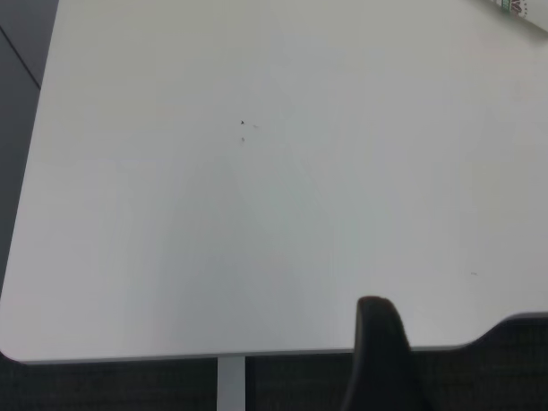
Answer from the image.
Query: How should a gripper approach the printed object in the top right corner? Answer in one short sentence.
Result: Move the camera to bring the whole object into view before trying to grasp it, since most of it is cut off.
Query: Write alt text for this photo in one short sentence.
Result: A mostly bare white tabletop seen from above, with dark gripper parts at the bottom and a printed object just showing in the top right corner.
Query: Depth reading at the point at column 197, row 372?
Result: 1268 mm
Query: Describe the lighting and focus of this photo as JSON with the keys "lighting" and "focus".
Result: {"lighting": "soft and fairly even, slightly dim", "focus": "slightly soft"}
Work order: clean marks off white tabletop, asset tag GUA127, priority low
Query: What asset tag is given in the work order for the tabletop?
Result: GUA127
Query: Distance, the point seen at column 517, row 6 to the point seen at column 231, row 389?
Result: 949 mm
